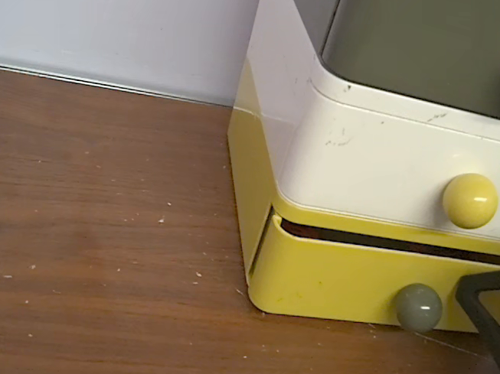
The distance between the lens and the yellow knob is 28.0cm.
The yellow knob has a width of 2.9cm.
